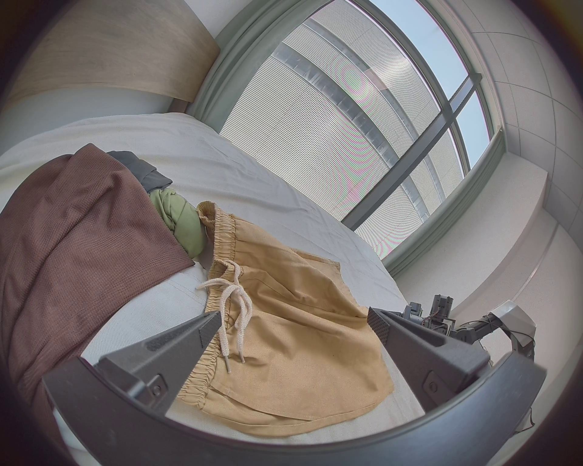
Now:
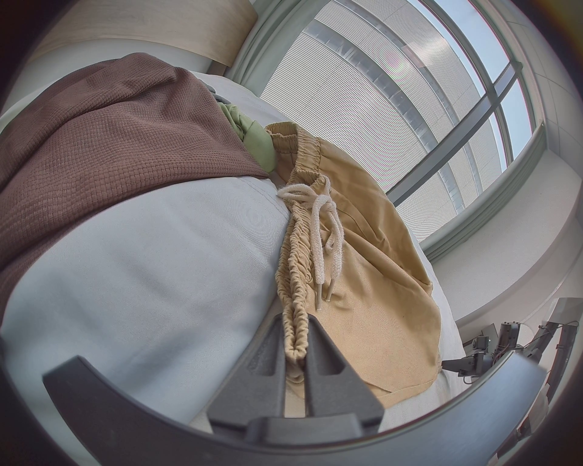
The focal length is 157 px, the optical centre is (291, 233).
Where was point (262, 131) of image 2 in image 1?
[191, 217]
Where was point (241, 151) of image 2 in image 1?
[171, 247]
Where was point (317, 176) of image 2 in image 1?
[227, 265]
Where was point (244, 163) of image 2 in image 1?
[171, 263]
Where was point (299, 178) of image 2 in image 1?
[217, 265]
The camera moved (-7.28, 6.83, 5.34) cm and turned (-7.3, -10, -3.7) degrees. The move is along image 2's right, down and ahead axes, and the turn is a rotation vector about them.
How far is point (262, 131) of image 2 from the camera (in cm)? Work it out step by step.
Same point in image 1: (191, 217)
Lens distortion: too large to triangulate
Estimated depth ≈ 17.2 cm
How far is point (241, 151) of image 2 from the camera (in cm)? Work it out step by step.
Same point in image 1: (171, 247)
Lens distortion: too large to triangulate
Estimated depth ≈ 14.7 cm
